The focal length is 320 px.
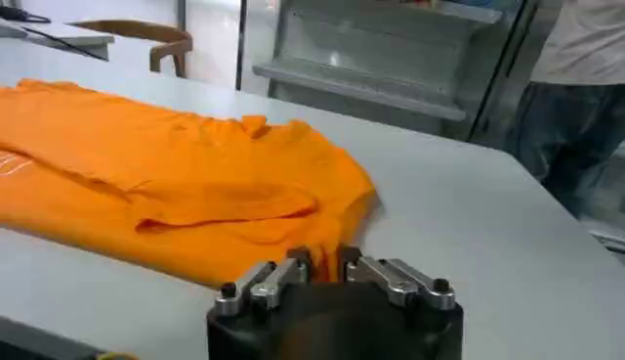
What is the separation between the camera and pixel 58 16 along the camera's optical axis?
2.132m

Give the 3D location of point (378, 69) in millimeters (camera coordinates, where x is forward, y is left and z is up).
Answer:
(1619, -312, 582)

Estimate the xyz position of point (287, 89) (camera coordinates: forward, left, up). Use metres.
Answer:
(1.740, 0.154, 0.519)

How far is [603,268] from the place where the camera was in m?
0.334

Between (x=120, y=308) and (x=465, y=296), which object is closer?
(x=120, y=308)

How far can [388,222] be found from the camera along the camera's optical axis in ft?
1.120

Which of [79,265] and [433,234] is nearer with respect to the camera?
[79,265]

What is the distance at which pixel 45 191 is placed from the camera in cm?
28.4

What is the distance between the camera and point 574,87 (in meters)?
0.960

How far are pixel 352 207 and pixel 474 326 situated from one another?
14.9 centimetres

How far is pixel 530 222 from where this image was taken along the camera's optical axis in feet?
1.303

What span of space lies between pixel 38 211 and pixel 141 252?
4.00 inches

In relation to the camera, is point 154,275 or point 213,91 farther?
point 213,91

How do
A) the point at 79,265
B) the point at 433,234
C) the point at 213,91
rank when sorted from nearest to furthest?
the point at 79,265, the point at 433,234, the point at 213,91

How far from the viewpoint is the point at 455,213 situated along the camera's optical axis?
1.257 feet

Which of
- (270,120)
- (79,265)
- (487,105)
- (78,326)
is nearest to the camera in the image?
(78,326)

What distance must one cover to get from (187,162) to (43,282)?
186 millimetres

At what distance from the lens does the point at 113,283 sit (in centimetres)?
21.7

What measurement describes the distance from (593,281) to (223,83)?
6.871 feet

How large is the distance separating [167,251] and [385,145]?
0.412 m

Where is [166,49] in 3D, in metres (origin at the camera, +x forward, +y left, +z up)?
(1.515, 0.707, 0.644)

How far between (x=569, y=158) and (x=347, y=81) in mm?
879

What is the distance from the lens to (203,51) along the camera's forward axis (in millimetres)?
2013
